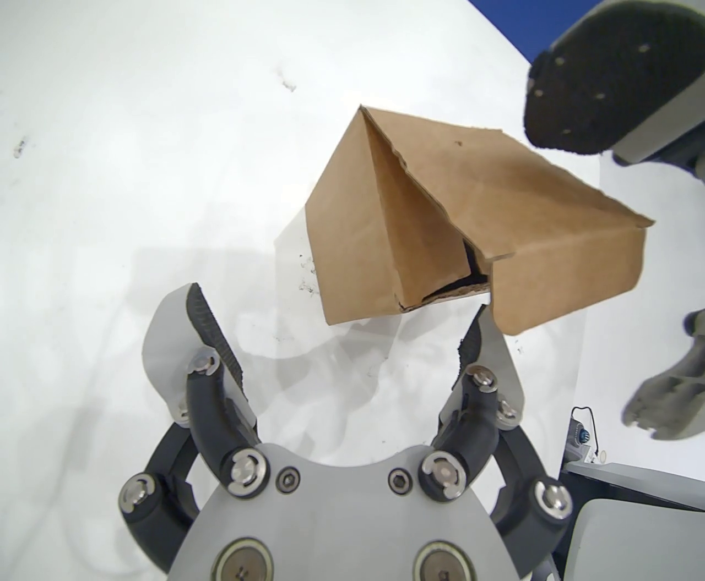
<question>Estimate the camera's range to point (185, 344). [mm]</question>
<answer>Roughly 74 mm.</answer>
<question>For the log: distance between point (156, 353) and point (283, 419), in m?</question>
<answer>Roughly 0.091 m.</answer>
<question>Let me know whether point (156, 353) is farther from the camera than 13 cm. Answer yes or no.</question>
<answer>No.</answer>
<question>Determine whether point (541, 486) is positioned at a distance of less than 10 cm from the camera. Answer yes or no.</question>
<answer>Yes.</answer>
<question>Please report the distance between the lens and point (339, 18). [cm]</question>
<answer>Roughly 20.8 cm.</answer>
